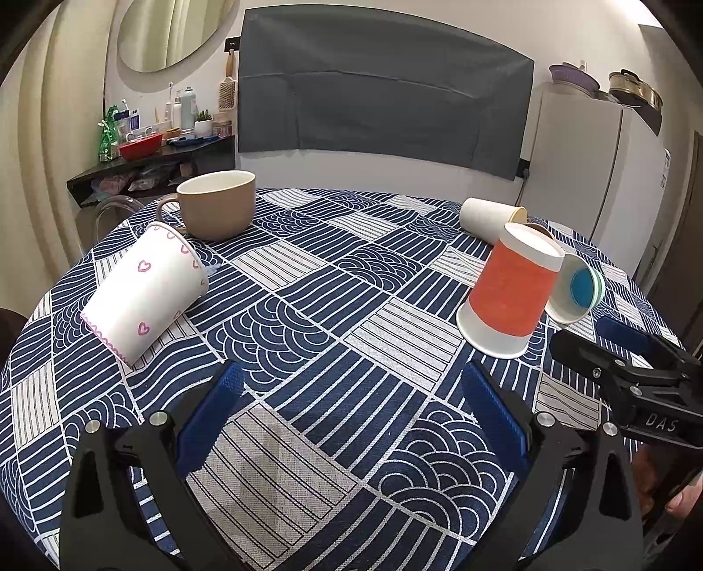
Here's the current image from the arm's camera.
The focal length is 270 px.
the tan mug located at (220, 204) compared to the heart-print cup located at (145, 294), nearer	The heart-print cup
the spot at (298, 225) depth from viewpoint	0.349m
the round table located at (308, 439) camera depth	0.129m
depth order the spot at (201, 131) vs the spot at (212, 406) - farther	The spot at (201, 131)
